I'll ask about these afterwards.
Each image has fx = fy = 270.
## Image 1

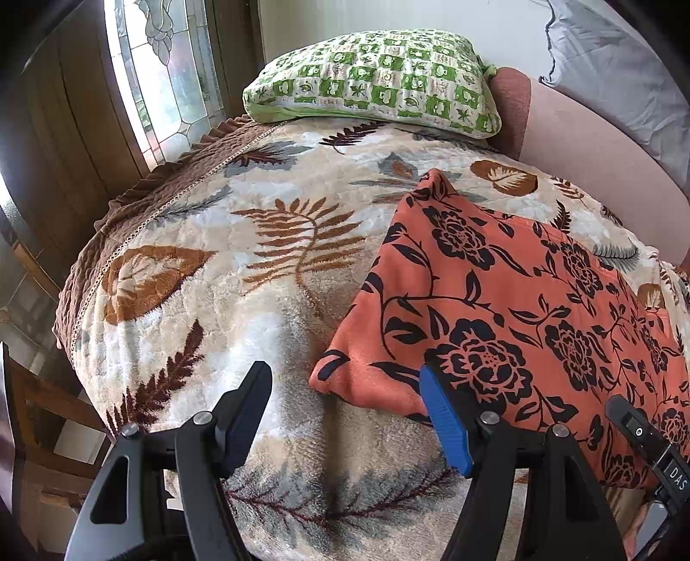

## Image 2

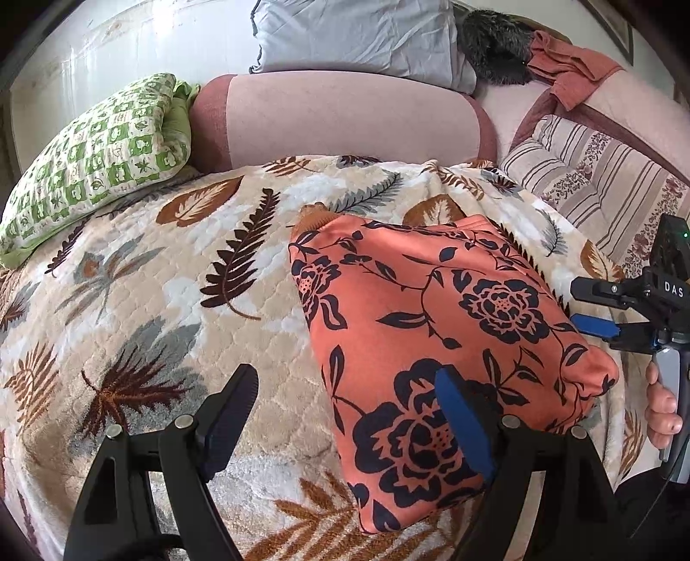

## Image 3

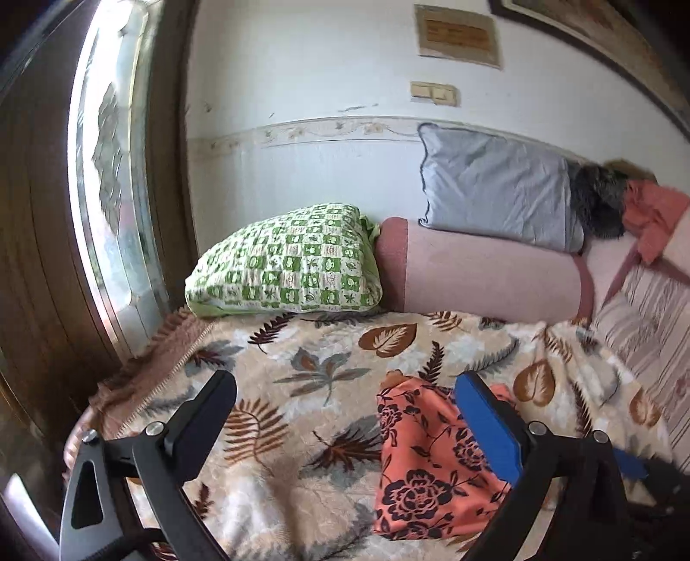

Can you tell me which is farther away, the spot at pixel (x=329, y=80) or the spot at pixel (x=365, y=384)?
The spot at pixel (x=329, y=80).
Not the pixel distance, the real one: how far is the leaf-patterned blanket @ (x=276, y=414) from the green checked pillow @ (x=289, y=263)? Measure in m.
Just about 0.357 m.
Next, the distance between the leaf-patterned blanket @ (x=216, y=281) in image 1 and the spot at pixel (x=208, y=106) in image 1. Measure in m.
Roughly 0.872 m.
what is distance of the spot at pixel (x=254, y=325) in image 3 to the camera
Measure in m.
0.630 m from the camera.
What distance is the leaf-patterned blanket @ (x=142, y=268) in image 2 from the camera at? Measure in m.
About 0.247 m.
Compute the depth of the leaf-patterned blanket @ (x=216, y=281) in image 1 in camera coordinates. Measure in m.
Around 0.217 m.
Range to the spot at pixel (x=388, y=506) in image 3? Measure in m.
I'd estimate 0.220 m.
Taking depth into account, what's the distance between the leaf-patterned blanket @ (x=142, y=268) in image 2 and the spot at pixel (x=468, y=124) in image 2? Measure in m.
I get 0.764 m.
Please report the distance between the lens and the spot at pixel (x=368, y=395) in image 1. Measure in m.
It's roughly 0.137 m from the lens.
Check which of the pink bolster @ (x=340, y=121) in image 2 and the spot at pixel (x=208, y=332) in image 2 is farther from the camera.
Farther: the pink bolster @ (x=340, y=121) in image 2
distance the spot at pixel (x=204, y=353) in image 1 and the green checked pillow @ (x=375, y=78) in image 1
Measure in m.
~0.485 m
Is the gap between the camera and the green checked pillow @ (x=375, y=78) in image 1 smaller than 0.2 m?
No.
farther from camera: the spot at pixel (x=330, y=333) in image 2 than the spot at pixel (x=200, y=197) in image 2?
No.
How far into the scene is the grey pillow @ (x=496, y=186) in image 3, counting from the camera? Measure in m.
Maybe 0.697 m.
